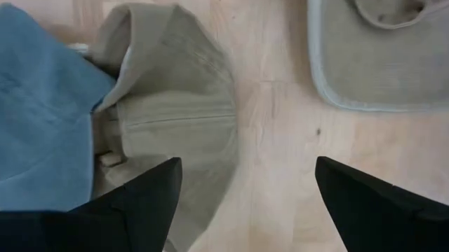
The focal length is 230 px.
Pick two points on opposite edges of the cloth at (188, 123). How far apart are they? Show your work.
Real span ≈ 12.0 cm
Edge pixels: (103, 133), (235, 118)
Span in the image = √((235 − 103)² + (133 − 118)²) = 133 px
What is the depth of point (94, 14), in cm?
20.2
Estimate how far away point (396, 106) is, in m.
0.210
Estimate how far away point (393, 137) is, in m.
0.217
